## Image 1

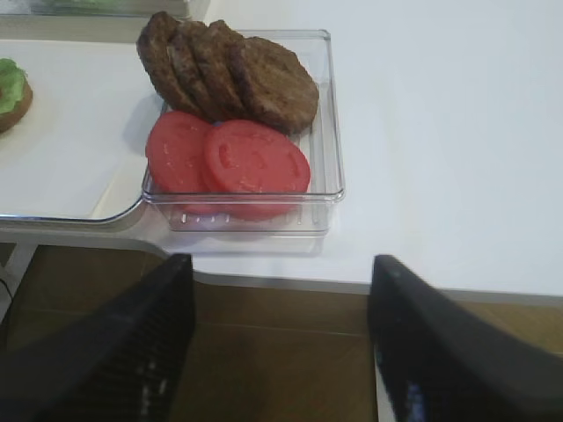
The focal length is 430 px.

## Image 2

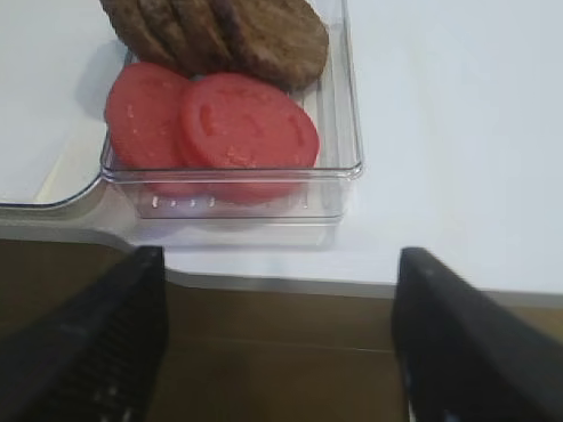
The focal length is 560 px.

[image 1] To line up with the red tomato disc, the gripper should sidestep left.
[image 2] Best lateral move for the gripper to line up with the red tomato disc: left.
